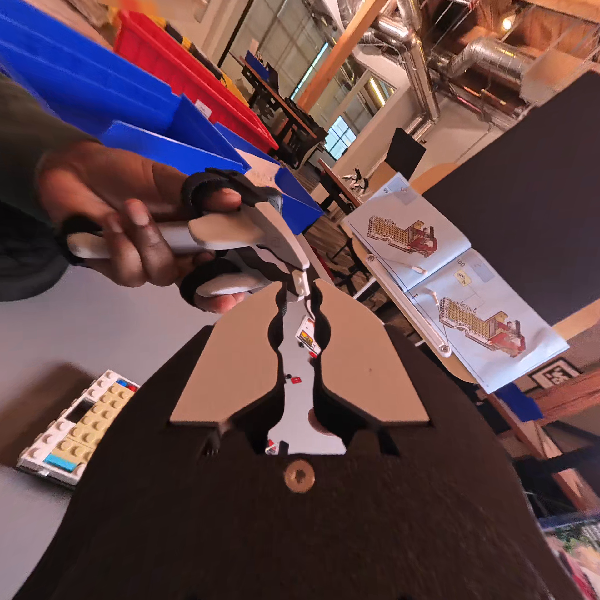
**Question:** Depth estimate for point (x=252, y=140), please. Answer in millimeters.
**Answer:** 749 millimeters

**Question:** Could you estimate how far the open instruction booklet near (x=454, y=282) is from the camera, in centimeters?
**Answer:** 40.9 centimeters

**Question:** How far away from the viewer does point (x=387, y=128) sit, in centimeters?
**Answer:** 468.5 centimeters

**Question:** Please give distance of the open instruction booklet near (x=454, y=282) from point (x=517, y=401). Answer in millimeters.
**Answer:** 1474 millimeters

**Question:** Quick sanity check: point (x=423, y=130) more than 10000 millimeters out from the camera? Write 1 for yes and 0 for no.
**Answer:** 0

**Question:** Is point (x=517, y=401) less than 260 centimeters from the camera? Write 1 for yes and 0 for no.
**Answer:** 1

